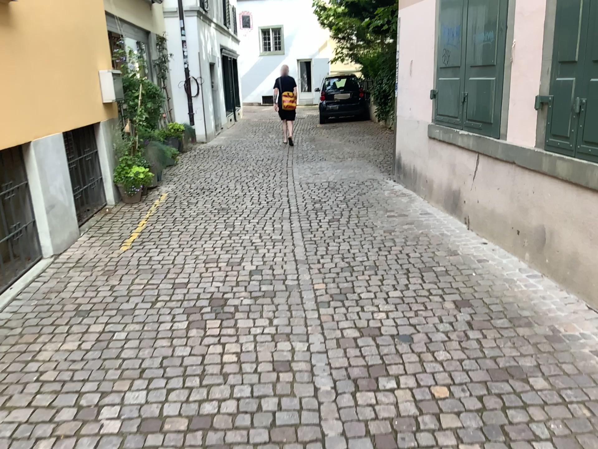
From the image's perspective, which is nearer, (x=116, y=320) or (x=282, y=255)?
(x=116, y=320)

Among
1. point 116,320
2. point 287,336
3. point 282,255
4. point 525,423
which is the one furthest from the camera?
point 282,255

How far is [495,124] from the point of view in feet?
13.3

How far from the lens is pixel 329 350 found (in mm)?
2760

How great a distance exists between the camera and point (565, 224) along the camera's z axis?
3.23 metres

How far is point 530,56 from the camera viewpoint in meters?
3.49

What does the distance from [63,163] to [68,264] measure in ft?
3.19

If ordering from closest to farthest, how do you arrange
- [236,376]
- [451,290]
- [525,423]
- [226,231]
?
[525,423] → [236,376] → [451,290] → [226,231]

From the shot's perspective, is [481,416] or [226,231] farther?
[226,231]

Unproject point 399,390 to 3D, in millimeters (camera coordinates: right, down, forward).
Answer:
(506, 794, 2383)

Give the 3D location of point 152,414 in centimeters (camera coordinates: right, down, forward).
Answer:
(-65, 86, 226)

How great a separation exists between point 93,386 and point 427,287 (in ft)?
7.23

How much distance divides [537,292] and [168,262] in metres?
2.78

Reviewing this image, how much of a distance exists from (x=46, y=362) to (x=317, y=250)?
90.5 inches

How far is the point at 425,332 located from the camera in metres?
2.89

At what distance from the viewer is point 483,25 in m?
4.09

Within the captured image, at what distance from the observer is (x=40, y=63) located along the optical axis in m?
4.08

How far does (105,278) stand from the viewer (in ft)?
12.5

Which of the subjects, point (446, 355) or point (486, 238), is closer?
point (446, 355)

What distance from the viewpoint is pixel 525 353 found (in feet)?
8.55

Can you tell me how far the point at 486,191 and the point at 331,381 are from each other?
2.54m

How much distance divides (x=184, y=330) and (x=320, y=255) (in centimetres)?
152

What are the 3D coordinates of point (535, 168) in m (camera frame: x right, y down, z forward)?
(1.71, -0.40, 3.52)
